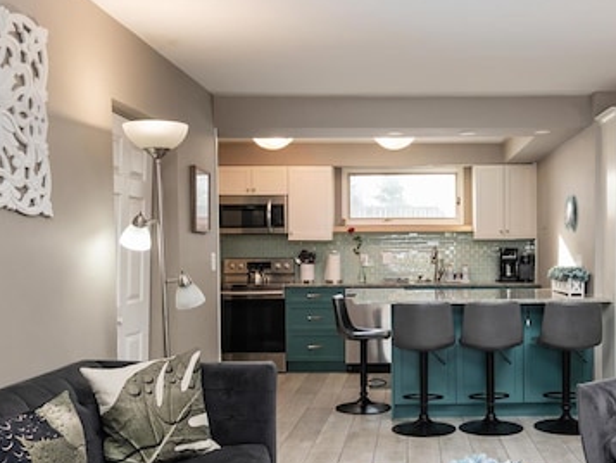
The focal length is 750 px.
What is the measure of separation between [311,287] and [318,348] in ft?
2.16

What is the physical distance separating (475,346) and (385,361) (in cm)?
265

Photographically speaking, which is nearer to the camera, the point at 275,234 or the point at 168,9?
the point at 168,9

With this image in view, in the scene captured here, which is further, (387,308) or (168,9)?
(387,308)

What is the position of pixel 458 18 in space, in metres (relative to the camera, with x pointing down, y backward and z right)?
(-1.14, -4.07, 0.81)

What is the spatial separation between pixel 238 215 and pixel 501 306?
406 centimetres

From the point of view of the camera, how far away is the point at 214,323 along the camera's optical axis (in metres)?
6.10

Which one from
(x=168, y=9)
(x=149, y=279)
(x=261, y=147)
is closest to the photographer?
(x=168, y=9)

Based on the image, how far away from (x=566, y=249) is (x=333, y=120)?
265cm

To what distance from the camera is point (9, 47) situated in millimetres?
3115

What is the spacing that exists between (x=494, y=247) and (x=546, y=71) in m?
3.78

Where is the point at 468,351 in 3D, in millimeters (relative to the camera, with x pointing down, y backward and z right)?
(915, -5594, 1226)

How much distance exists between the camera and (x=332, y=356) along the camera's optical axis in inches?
318

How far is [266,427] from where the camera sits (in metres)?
3.24

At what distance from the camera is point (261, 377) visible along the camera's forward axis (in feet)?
10.7

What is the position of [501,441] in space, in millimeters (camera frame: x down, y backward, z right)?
(1423, -4898, 1309)

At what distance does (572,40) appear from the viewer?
445 centimetres

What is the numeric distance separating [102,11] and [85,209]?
1065 millimetres

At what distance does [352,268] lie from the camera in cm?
878

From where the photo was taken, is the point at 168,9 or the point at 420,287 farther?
the point at 420,287

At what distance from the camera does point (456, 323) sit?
565 cm

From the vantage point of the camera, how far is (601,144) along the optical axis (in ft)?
19.1

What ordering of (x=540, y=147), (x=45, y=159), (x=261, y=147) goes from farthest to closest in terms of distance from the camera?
(x=261, y=147), (x=540, y=147), (x=45, y=159)
